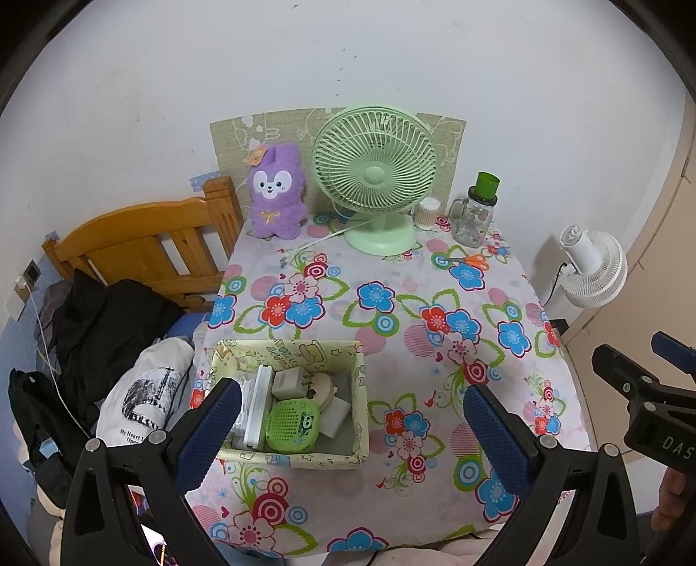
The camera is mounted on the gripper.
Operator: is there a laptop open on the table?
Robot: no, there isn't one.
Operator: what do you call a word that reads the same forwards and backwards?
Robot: it's called a palindrome.
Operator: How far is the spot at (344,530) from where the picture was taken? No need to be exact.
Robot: about 26 centimetres
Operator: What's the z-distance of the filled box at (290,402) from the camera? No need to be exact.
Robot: about 34 centimetres
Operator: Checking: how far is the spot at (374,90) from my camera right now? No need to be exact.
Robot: about 44 centimetres
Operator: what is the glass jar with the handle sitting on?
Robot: it's sitting on the table with the flowery tablecloth.
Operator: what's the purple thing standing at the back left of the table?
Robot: it's a purple plush toy with a white face.
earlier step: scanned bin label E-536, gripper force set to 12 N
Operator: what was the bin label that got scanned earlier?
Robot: the bin label scanned was E-536.
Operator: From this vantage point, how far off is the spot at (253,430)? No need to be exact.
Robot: about 30 centimetres
